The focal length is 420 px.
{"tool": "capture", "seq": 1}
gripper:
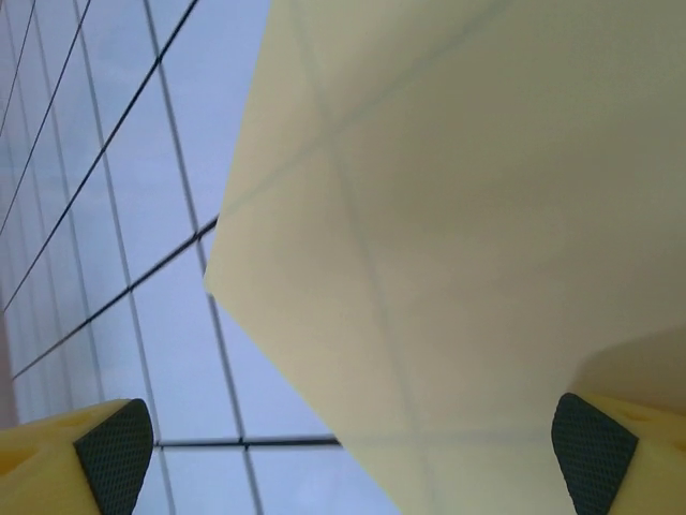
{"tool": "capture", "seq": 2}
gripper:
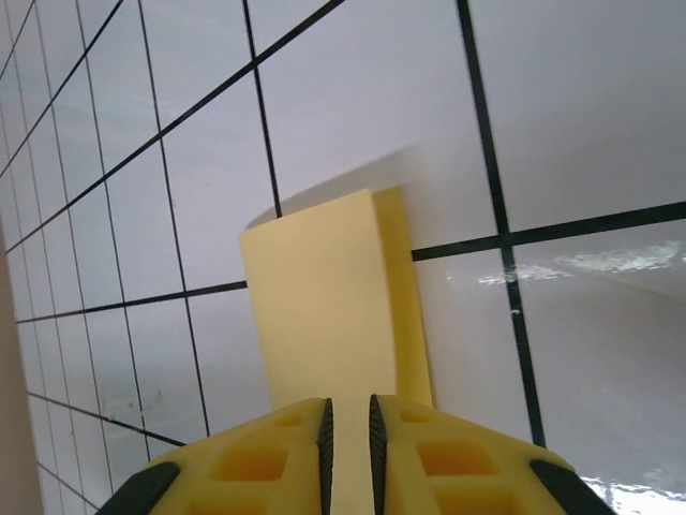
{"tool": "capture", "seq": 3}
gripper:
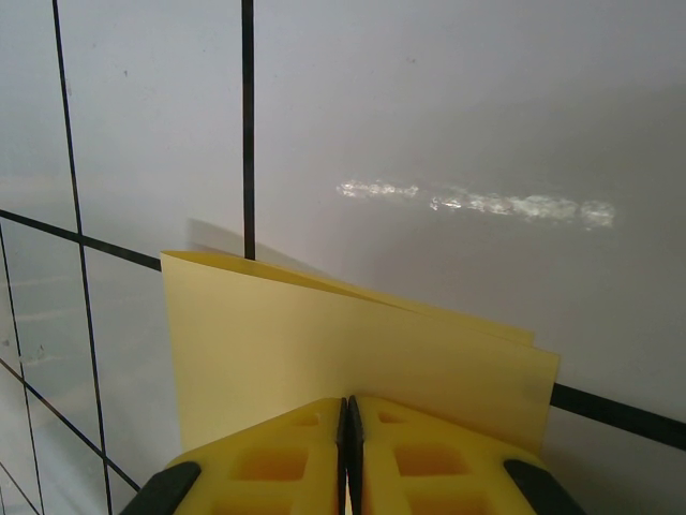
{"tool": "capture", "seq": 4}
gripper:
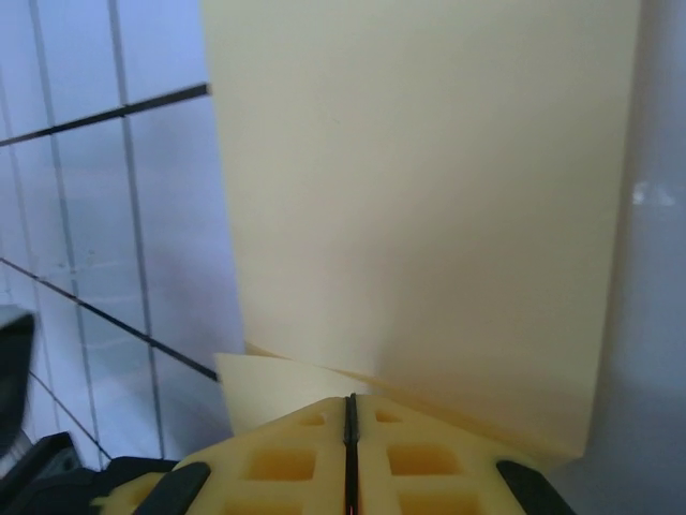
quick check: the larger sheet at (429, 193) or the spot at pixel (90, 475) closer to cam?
The larger sheet at (429, 193).
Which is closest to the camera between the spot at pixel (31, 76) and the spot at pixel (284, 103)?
The spot at pixel (284, 103).
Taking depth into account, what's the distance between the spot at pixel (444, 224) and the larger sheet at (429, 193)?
7mm.
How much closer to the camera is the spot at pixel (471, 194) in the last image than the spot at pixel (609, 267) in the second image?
29mm.
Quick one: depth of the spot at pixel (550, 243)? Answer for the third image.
64mm.
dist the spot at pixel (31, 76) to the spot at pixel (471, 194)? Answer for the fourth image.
282mm.
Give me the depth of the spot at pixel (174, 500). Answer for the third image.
55mm.
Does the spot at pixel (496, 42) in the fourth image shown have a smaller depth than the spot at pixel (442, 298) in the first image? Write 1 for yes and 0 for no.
1
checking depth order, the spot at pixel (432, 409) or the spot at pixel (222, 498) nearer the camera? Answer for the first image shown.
The spot at pixel (432, 409).
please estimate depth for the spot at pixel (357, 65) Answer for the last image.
93mm.
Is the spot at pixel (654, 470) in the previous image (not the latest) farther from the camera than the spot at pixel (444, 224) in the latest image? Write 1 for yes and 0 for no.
0
